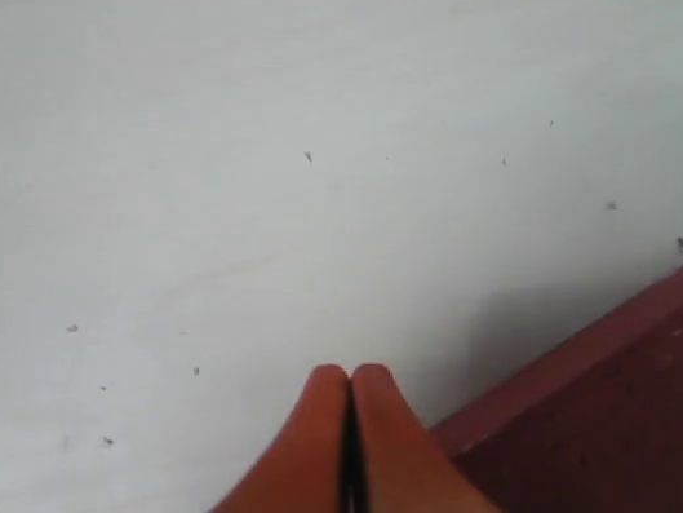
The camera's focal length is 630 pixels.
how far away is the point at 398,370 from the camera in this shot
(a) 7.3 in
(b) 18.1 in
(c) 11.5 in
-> a
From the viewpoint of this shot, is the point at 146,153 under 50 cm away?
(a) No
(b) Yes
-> b
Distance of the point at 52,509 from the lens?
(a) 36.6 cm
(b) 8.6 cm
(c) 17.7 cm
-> c
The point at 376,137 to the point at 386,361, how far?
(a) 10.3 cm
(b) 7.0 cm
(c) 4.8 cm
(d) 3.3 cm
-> b
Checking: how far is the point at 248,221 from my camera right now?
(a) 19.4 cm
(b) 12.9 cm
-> a
